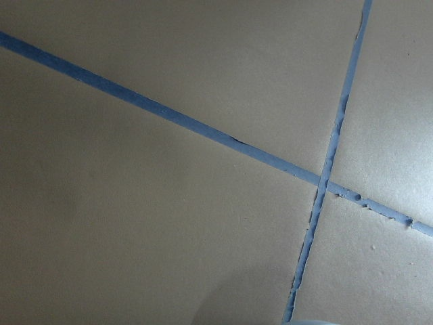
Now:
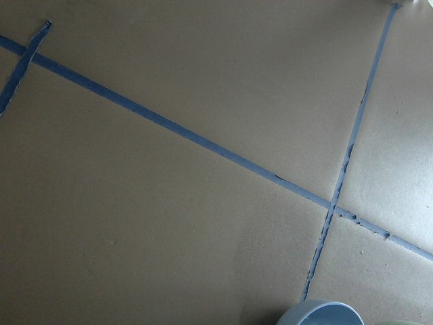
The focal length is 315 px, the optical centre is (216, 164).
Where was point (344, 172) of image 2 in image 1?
[337, 133]
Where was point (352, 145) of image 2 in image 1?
[346, 96]
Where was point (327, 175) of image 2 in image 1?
[312, 138]
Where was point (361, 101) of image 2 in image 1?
[356, 37]
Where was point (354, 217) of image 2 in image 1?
[358, 197]
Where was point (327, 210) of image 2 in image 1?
[315, 187]
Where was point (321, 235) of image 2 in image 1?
[309, 224]
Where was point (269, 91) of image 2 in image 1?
[215, 17]
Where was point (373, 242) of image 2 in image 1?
[389, 232]
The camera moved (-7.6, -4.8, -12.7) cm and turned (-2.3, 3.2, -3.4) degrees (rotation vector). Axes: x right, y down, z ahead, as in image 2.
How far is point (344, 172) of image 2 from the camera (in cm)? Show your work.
In image 1: (337, 133)
Lens distortion: small
Without the rotation = (337, 133) rotated by (2.3, -3.2, 3.4) degrees = (320, 128)
Disparity in y = 128 − 172 = -44 px
Pixels from centre = 128 − 164 = -36 px
Depth = (focal length × move down − pixels from centre × move ahead) ÷ disparity = (315 × (-4.8) − (-36) × (-12.7)) ÷ (-44) = (-1512 − 457.2) ÷ (-44) = -1969.2 ÷ (-44) = 44.8 cm
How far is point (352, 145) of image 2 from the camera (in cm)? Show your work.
In image 1: (346, 96)
Lens distortion: small
Without the rotation = (346, 96) rotated by (2.3, -3.2, 3.4) degrees = (331, 92)
Disparity in y = 92 − 145 = -53 px
Pixels from centre = 92 − 164 = -72 px
Depth = (focal length × move down − pixels from centre × move ahead) ÷ disparity = (315 × (-4.8) − (-72) × (-12.7)) ÷ (-53) = (-1512 − 914.4) ÷ (-53) = -2426.4 ÷ (-53) = 45.8 cm
